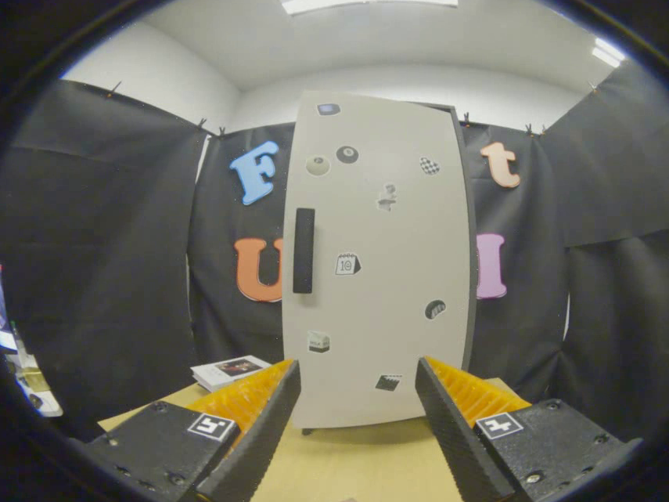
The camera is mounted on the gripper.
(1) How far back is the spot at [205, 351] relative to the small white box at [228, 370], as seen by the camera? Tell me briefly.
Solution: 339 millimetres.
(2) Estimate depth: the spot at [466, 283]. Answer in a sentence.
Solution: The camera is 448 millimetres from the spot at [466, 283].
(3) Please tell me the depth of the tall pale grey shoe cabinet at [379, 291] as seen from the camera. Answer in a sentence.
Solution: Its depth is about 439 millimetres.
